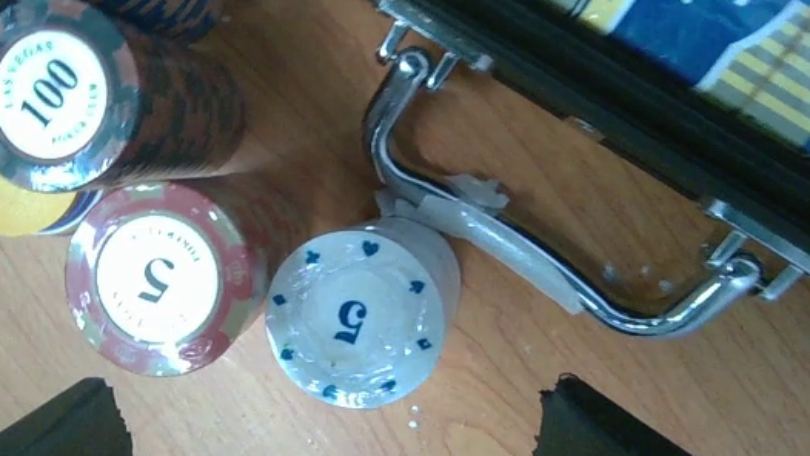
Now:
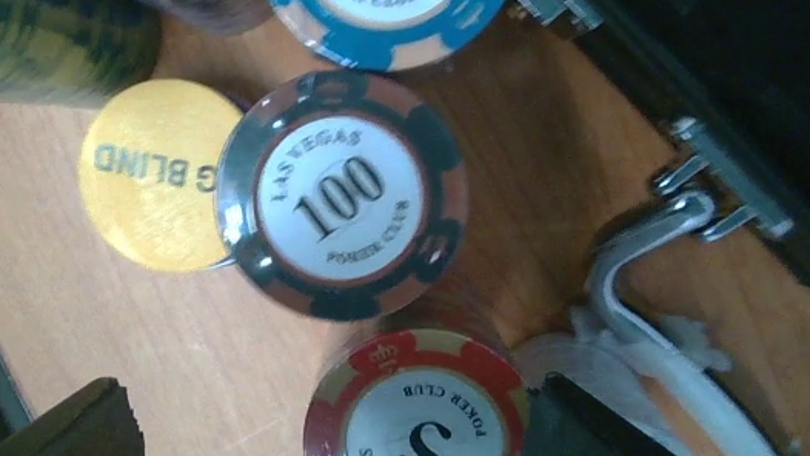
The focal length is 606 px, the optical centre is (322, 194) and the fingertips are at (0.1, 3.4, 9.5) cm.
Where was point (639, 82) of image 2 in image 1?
out of view
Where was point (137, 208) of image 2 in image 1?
out of view
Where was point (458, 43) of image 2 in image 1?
out of view
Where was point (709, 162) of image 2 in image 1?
[407, 24]
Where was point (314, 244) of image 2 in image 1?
[41, 133]
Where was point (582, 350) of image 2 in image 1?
[386, 222]
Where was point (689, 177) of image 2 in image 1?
[398, 40]
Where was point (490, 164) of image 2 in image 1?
[279, 87]
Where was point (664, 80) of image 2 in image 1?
out of view
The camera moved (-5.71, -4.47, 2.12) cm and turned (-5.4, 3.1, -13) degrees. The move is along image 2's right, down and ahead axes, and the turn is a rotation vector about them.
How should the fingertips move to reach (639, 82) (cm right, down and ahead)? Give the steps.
Match in image 1: out of view, so can't triangulate
Estimated depth ≈ 13.4 cm
Right of the camera = (x - centre x) × depth / focal length = (639 - 322) × 13.4 / 606 = 7.0 cm
Down from the camera = (y - centre y) × depth / focal length = (82 - 194) × 13.4 / 606 = -2.5 cm
From the fingertips = (right, down, depth) - fingertips = (7.0, -2.5, 13.4) - (0.1, 3.4, 9.5) = (6.9, -5.9, 3.9) cm
Between the fingers? no
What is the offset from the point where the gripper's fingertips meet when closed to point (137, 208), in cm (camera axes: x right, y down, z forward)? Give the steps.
Match in image 1: out of view, so can't triangulate
Estimated depth ≈ 14.7 cm
Right of the camera = (x - centre x) × depth / focal length = (137 - 322) × 14.7 / 606 = -4.5 cm
Down from the camera = (y - centre y) × depth / focal length = (208 - 194) × 14.7 / 606 = 0.3 cm
From the fingertips = (right, down, depth) - fingertips = (-4.5, 0.3, 14.7) - (0.1, 3.4, 9.5) = (-4.6, -3.1, 5.2) cm
Between the fingers? no
